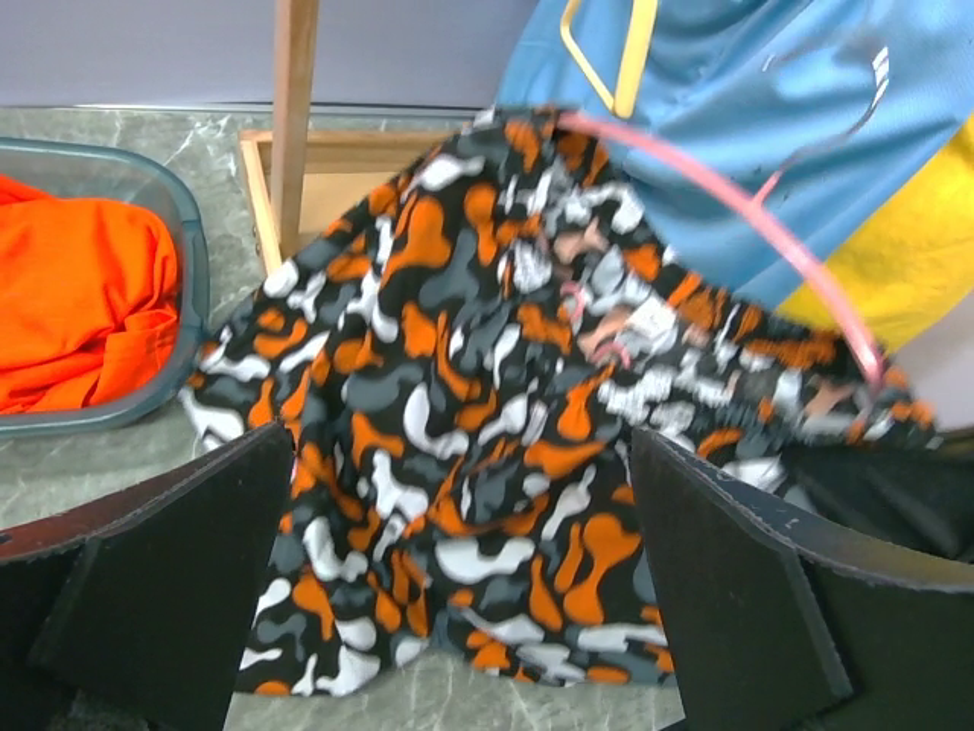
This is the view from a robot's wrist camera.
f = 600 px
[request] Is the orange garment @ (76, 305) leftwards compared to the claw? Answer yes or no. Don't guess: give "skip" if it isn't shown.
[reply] Yes.
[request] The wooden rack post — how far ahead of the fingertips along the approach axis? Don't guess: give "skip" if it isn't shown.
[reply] Around 31.9 centimetres.
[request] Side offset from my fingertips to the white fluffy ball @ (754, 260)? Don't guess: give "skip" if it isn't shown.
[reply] skip
